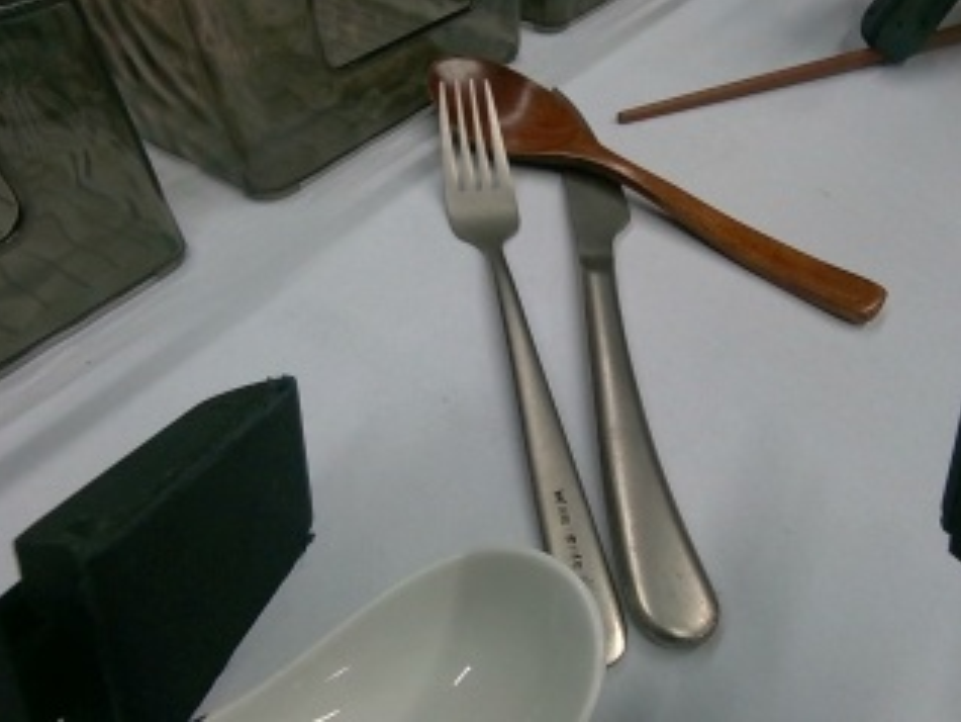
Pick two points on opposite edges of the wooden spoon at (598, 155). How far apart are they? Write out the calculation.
Actual size ≈ 17.7 cm
Opposite edges: (432, 74), (884, 295)
Apparent size = √((884 - 432)² + (295 - 74)²) = 503 px
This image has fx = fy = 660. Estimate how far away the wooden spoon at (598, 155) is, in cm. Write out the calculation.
Depth = focal length × actual size / apparent size = 660 × 17.7 / 503 = 23.2 cm
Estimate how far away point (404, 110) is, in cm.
25.3
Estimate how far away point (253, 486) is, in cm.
7.3
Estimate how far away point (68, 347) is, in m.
0.175
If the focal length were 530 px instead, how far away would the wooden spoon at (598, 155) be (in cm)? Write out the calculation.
Depth = focal length × actual size / apparent size = 530 × 17.7 / 503 = 18.7 cm
